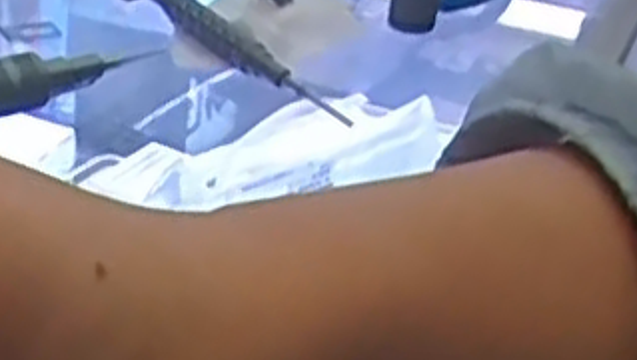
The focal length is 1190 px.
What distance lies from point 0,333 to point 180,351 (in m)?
0.030

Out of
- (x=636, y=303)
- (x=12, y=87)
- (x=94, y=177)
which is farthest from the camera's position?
(x=94, y=177)

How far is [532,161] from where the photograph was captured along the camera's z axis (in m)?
0.256

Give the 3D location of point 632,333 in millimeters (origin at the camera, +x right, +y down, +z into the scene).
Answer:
(57, 28, 228)

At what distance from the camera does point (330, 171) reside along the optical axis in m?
0.633

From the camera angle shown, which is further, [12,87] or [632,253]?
[12,87]

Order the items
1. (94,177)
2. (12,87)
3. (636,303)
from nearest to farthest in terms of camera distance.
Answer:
(636,303)
(12,87)
(94,177)

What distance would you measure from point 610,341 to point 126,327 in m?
0.103

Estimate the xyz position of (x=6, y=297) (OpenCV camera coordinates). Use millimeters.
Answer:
(-40, 15, 149)

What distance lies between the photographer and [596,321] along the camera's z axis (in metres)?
0.227

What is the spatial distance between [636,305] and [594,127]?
0.145 ft

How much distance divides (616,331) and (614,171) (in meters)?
0.035

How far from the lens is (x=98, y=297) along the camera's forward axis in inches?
6.26

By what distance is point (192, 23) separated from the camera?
1.348 feet

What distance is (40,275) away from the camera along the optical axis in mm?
153

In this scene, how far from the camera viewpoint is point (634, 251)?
0.766 feet

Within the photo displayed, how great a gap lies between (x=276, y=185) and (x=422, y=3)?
0.646ft

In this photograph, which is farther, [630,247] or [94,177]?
[94,177]

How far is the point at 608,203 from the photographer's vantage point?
240 millimetres

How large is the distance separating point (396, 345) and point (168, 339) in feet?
0.180

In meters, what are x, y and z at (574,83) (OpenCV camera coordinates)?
(0.055, -0.021, 0.270)

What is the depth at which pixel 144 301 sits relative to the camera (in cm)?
16.7
